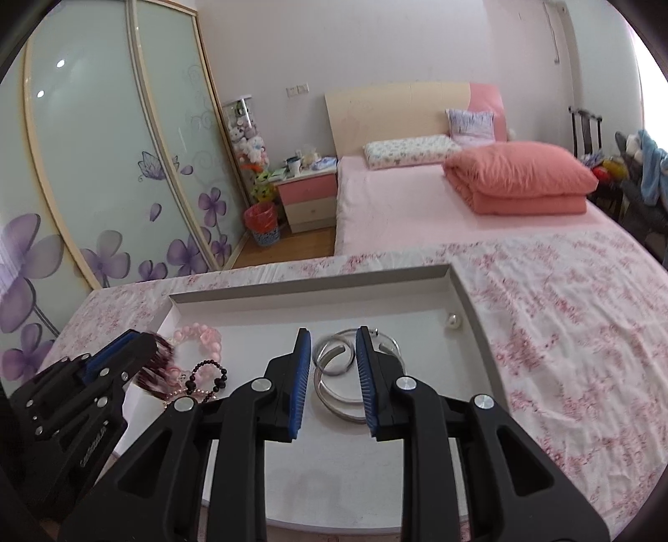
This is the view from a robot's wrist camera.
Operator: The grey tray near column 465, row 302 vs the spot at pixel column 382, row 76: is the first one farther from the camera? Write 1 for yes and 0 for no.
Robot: 0
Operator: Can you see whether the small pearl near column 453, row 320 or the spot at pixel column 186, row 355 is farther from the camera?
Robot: The spot at pixel column 186, row 355
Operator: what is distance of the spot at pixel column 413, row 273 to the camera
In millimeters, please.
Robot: 235 mm
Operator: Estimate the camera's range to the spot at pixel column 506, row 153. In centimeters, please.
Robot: 84.0 cm
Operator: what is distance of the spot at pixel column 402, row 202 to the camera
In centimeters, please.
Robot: 112.6 cm
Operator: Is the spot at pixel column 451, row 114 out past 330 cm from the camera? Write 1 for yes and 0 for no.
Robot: 0
